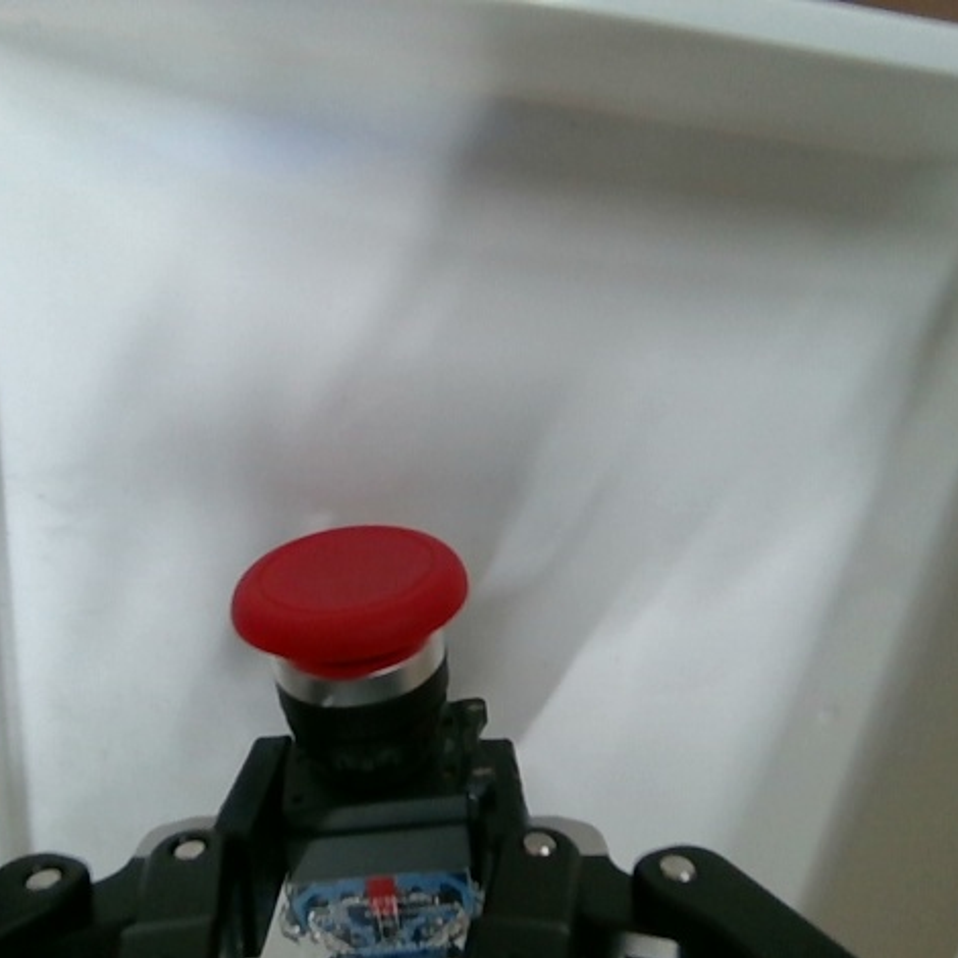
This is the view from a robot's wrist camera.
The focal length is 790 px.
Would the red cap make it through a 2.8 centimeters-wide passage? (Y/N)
N

